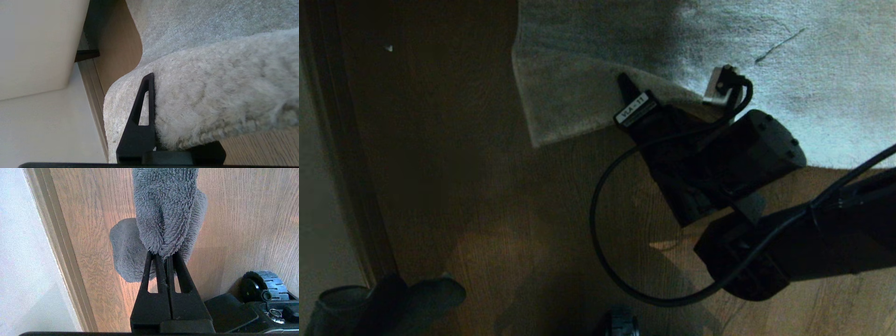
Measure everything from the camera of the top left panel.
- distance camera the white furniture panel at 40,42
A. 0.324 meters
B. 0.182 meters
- A
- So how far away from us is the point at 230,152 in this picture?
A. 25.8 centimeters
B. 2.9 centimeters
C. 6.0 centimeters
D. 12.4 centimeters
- A
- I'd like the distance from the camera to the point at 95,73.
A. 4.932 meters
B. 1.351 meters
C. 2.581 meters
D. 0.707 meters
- D
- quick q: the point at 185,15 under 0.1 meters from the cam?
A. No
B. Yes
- A
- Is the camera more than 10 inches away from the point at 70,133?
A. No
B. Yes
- B
